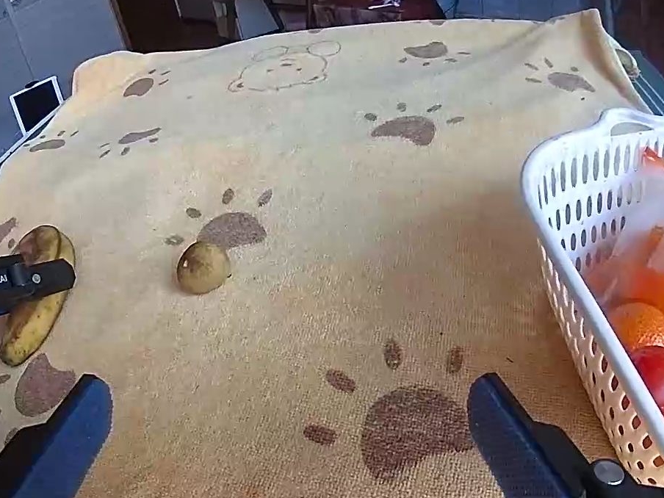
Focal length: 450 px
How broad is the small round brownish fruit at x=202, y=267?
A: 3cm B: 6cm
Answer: A
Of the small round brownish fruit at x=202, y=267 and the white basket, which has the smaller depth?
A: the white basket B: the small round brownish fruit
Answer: A
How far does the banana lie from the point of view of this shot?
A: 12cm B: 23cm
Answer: B
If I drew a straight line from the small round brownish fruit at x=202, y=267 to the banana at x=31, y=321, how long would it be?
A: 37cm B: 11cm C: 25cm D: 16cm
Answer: B
